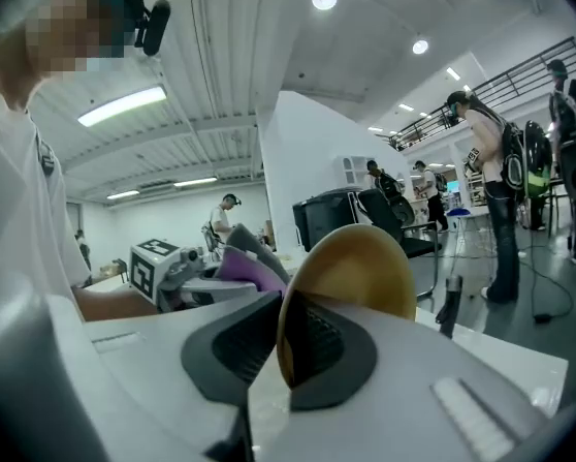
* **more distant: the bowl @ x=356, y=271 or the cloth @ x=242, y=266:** the cloth
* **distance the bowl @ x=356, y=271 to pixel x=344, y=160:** 3.23 metres
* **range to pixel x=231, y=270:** 0.20 metres
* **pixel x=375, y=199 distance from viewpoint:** 1.18 metres
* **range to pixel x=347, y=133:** 3.03 metres
